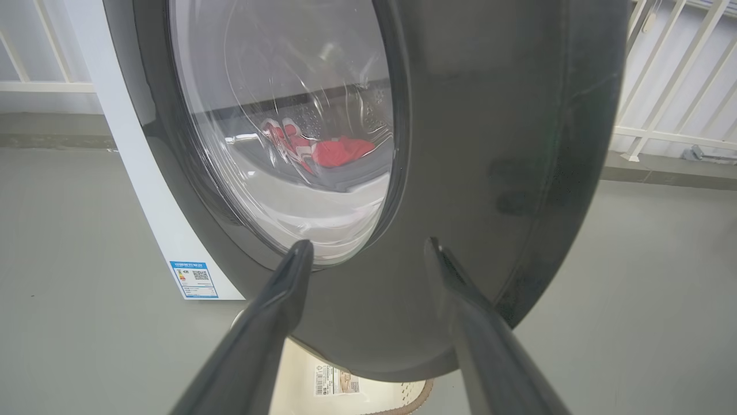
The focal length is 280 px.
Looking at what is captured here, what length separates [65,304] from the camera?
58.9cm

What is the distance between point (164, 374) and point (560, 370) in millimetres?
746

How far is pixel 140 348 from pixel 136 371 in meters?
0.047

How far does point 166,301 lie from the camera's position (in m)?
0.617

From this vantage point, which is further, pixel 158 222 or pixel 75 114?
pixel 75 114

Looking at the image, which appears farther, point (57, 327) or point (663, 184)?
point (663, 184)

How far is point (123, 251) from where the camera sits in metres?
0.724

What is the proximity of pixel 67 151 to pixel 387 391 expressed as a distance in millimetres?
1560

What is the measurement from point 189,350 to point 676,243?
141.3 centimetres

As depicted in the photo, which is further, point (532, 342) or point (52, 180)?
point (52, 180)

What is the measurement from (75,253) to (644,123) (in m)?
2.243

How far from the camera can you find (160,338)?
1.802ft

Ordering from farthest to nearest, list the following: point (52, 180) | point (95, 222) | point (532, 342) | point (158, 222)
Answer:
point (52, 180) → point (95, 222) → point (532, 342) → point (158, 222)

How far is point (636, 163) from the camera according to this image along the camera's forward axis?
4.166ft

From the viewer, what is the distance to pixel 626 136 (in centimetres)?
132.1

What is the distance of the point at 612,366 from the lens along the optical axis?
54.6 centimetres

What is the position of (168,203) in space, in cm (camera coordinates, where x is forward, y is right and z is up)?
(44.8, -31.8, -0.3)

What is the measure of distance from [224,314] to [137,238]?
1.307 ft

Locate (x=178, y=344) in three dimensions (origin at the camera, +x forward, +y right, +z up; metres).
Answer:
(0.540, -0.369, -0.281)

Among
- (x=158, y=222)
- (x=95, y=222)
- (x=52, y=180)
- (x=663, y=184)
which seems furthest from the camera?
(x=663, y=184)

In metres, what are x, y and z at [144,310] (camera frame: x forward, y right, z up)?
(0.594, -0.480, -0.237)

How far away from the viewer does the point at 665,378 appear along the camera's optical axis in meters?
0.525

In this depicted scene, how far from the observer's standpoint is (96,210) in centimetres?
85.3
